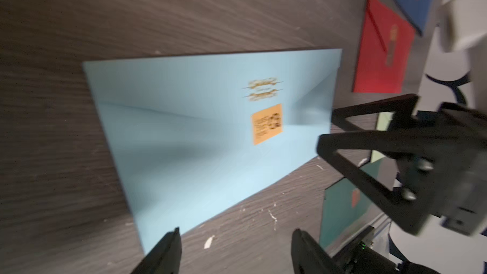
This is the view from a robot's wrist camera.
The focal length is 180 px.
### What's nearer the fingertips, the red envelope at x=389, y=33 or the blue envelope at x=213, y=124? Use a full sentence.
Checking the red envelope at x=389, y=33 against the blue envelope at x=213, y=124, the one nearer my gripper is the blue envelope.

